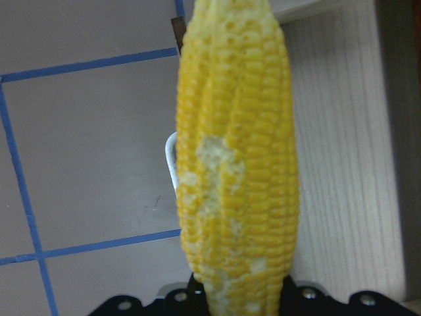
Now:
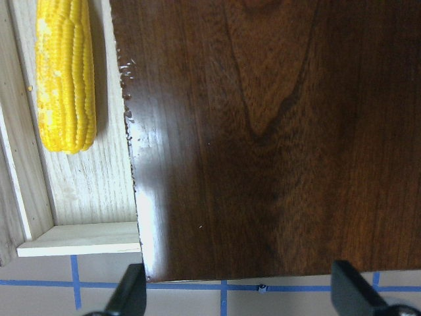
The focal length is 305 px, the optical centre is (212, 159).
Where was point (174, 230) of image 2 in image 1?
out of view
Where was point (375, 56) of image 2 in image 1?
out of view
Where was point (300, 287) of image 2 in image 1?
out of view
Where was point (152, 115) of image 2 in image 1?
out of view
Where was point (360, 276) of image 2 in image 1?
on the gripper
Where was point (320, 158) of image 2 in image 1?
out of view
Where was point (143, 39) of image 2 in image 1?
out of view
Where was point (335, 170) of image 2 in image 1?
out of view
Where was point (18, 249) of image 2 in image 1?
out of view
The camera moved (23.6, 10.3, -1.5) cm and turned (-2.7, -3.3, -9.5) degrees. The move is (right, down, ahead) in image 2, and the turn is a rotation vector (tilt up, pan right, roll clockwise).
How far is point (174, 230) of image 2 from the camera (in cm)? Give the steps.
Same point in image 1: out of view, so can't triangulate
Depth by eye ~ 24.4 cm
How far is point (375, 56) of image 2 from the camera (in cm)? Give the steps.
Same point in image 1: out of view, so can't triangulate
Depth by eye ~ 21.5 cm
